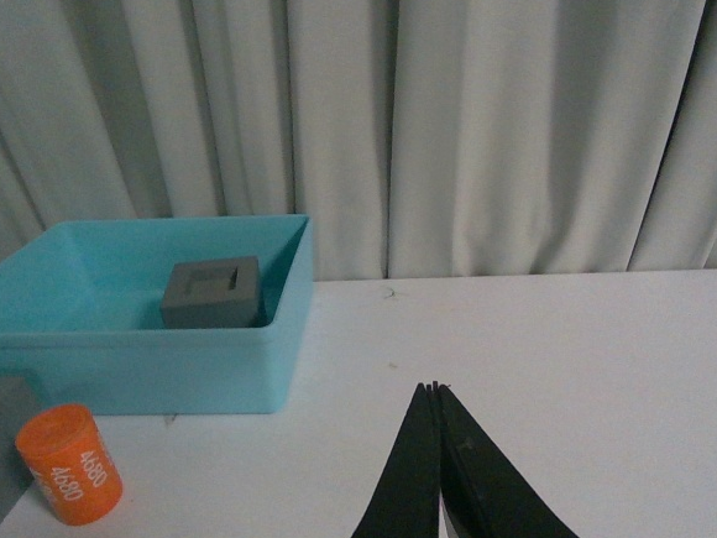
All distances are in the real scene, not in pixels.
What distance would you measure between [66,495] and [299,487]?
170mm

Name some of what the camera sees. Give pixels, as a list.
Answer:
- box (144, 366)

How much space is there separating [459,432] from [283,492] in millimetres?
357

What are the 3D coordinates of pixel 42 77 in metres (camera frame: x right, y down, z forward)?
(-0.331, -0.201, 0.528)

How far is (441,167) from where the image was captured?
57.7 centimetres

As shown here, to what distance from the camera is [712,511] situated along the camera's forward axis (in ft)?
1.18

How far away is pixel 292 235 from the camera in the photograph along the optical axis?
607 mm

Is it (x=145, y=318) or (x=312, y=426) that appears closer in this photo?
(x=312, y=426)

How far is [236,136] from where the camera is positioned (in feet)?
1.83

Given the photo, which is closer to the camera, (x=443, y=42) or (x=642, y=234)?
(x=443, y=42)

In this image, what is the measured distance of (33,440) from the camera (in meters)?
0.34

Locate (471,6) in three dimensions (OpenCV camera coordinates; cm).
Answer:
(11.0, -25.6, 48.2)

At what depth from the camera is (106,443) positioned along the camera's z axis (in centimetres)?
44.7

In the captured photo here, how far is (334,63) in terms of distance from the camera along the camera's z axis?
0.52m

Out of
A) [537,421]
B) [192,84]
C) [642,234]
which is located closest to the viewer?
[537,421]

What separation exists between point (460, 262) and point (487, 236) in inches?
1.97

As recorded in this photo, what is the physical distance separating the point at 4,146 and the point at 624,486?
73.2 centimetres

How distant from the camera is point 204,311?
1.588 ft
